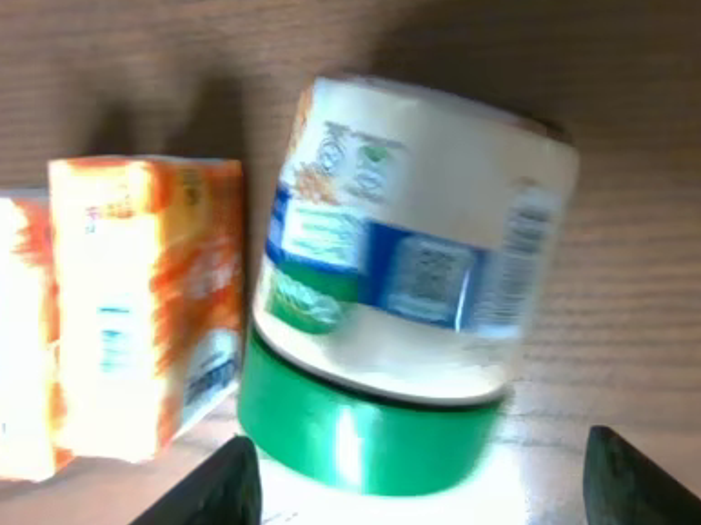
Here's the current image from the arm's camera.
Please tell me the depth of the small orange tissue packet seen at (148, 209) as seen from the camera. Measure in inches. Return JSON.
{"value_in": 5.4}
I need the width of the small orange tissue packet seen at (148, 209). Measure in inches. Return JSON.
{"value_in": 1.9}
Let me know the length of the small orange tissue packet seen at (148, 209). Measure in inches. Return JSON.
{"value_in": 2.9}
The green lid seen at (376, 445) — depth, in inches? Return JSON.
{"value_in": 4.8}
